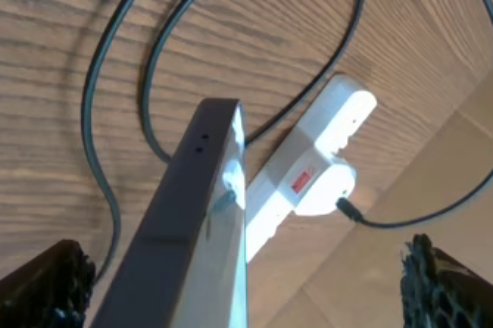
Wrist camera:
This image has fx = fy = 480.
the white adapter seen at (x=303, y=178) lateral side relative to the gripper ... right
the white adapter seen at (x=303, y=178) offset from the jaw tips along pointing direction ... 231 mm
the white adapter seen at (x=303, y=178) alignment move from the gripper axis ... 37 mm to the right, then 145 mm down
